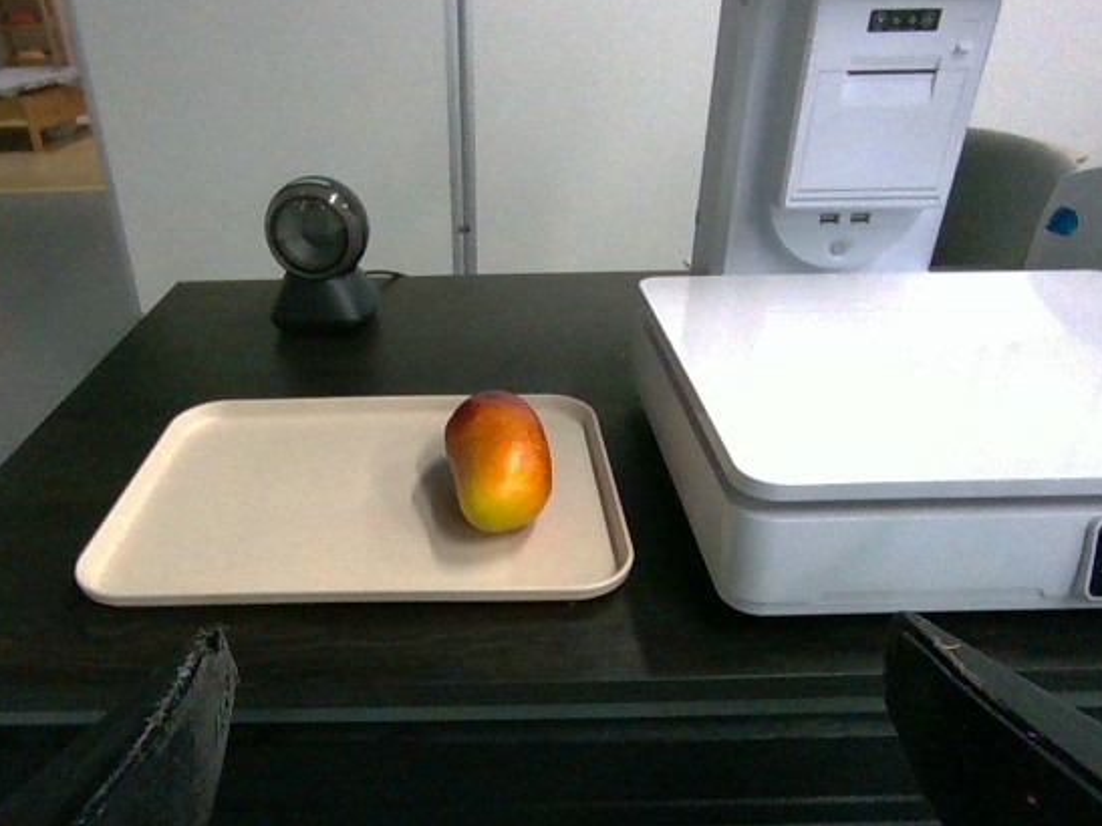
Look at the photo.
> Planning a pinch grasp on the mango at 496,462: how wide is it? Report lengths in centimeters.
5.7
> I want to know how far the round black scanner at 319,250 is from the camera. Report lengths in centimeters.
72.7
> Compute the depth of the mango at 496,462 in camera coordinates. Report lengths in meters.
0.448
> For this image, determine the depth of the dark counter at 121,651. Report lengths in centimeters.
40.1
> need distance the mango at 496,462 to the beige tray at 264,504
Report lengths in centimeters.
15.5
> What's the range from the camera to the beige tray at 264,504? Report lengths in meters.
0.503
